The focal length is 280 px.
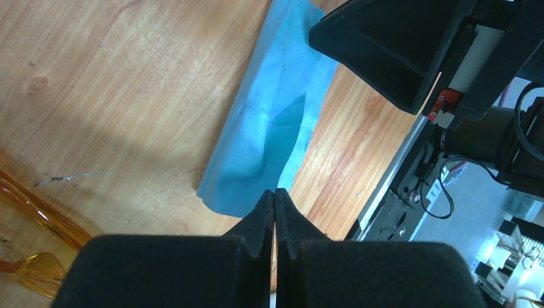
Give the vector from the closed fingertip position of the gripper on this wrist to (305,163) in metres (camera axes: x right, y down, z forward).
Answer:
(0.022, -0.013, 0.065)

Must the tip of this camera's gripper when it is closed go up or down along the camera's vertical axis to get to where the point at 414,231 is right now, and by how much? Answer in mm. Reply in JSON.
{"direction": "down", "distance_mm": 80}

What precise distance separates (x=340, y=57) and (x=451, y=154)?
21.5cm

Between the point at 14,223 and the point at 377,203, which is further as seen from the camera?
the point at 377,203

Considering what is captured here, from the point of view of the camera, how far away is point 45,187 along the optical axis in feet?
0.413

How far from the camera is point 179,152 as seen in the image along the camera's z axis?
157 millimetres

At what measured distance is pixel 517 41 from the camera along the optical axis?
0.090 metres

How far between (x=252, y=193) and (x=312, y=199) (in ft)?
0.272

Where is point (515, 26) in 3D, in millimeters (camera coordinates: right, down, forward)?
(76, -42, 88)

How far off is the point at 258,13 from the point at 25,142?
130 mm

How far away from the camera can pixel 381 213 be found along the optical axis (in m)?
0.305

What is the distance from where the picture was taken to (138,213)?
154 mm

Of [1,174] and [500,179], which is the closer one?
[1,174]

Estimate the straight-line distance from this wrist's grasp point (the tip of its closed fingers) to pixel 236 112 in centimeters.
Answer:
5.0

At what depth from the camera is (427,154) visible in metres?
0.307

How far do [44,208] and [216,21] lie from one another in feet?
0.402

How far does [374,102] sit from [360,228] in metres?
0.133

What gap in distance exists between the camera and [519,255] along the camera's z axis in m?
0.720

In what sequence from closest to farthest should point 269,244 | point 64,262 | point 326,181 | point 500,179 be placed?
point 269,244
point 64,262
point 326,181
point 500,179

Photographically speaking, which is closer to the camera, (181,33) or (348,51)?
(181,33)

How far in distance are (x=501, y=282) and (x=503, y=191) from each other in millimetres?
328

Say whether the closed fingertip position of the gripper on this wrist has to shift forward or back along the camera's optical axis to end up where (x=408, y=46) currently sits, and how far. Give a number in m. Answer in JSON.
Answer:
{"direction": "back", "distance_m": 0.018}

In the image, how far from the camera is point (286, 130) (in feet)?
0.587

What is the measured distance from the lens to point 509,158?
24.8cm

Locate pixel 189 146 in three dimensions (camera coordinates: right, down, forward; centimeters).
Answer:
(-5.0, -0.6, 15.9)

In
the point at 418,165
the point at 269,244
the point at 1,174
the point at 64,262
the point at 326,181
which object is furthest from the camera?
the point at 418,165

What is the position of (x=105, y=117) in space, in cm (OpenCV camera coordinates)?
(-8.2, -1.9, 13.1)
